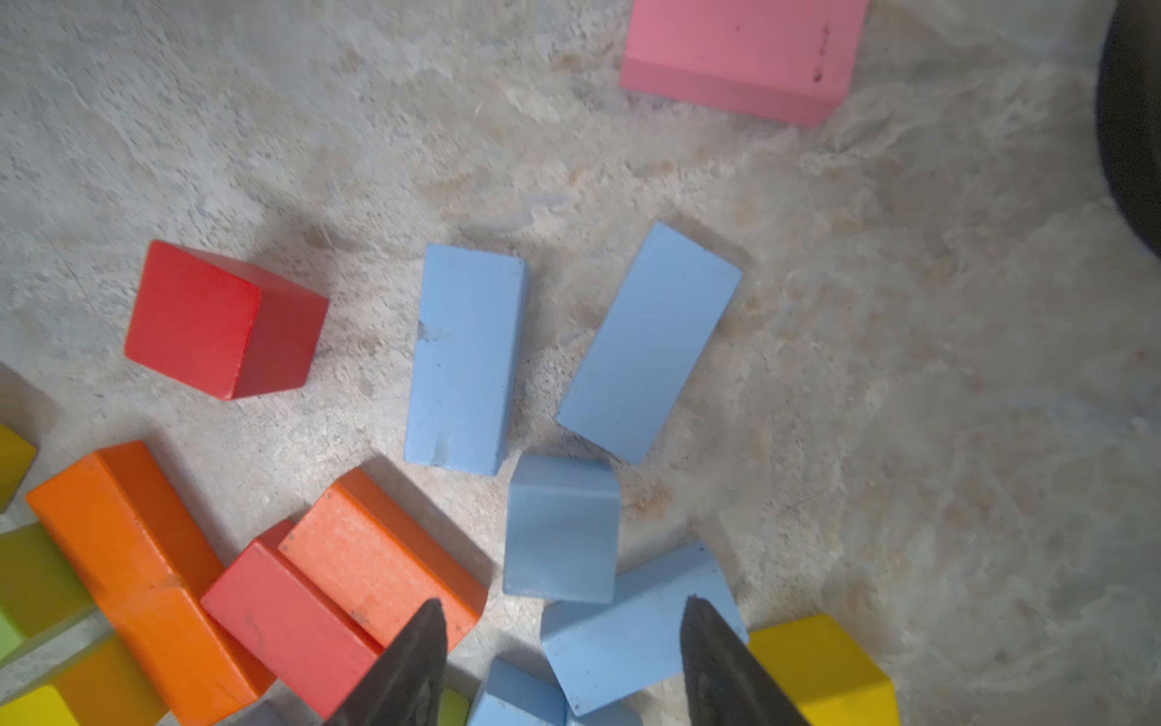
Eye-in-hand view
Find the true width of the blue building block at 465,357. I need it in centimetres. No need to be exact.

3 centimetres

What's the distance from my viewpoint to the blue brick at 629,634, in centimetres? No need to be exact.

13 centimetres

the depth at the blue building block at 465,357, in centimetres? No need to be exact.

12 centimetres

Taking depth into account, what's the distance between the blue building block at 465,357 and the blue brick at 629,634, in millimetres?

96 millimetres

